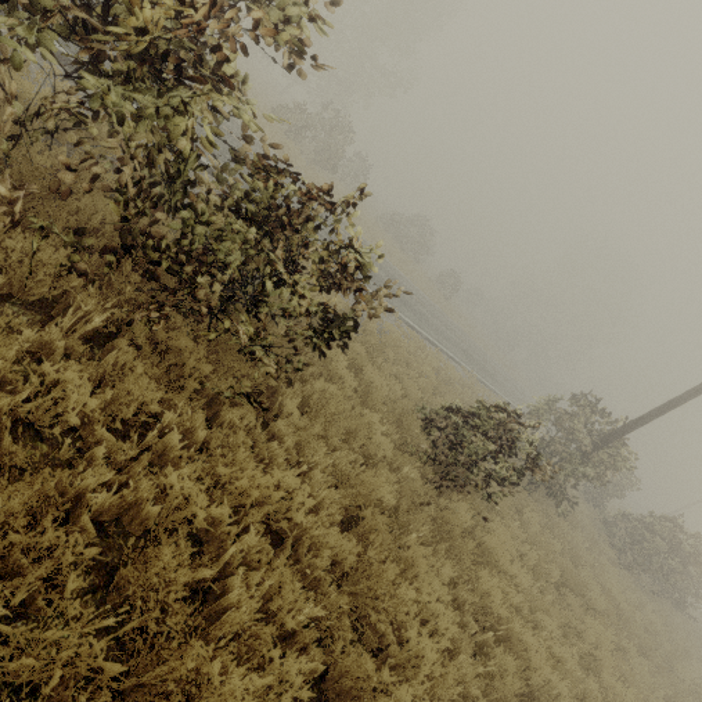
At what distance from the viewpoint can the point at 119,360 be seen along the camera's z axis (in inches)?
136

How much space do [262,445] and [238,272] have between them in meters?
1.85

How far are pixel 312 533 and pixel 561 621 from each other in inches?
263

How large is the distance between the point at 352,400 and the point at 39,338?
468cm

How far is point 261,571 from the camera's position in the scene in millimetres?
3653

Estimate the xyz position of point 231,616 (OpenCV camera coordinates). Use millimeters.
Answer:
(-803, 1742, 3033)

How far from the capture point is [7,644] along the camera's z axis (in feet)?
7.35

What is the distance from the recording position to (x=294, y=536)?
449 cm

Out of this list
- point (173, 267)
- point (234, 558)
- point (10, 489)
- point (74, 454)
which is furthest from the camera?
point (173, 267)

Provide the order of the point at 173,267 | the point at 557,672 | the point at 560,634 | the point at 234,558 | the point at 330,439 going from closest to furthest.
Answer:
the point at 234,558, the point at 173,267, the point at 330,439, the point at 557,672, the point at 560,634

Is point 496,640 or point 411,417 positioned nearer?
point 496,640

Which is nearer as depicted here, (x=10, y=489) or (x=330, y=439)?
(x=10, y=489)

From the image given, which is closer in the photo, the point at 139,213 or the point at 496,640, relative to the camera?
the point at 139,213

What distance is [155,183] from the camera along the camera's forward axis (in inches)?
177

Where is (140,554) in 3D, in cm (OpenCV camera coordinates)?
(-139, 132, 291)

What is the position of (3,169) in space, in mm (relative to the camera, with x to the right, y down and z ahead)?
(-3183, -1661, 3694)

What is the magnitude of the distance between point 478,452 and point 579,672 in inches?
134

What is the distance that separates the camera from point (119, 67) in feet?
10.3

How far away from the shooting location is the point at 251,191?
4107mm

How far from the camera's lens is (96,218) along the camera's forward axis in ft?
14.2
